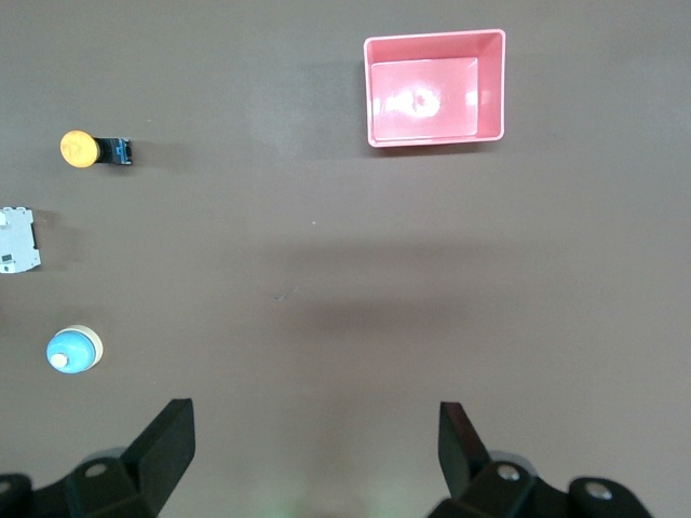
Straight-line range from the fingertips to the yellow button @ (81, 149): 432 millimeters.
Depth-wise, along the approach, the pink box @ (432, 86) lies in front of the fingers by 360 millimeters.
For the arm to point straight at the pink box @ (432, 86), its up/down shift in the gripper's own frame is 227 millimeters up.
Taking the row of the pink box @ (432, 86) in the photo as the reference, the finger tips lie below it.
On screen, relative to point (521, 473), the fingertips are higher.
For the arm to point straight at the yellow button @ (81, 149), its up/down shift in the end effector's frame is 146 millimeters up.
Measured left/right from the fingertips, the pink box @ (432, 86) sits 115 millimeters right.
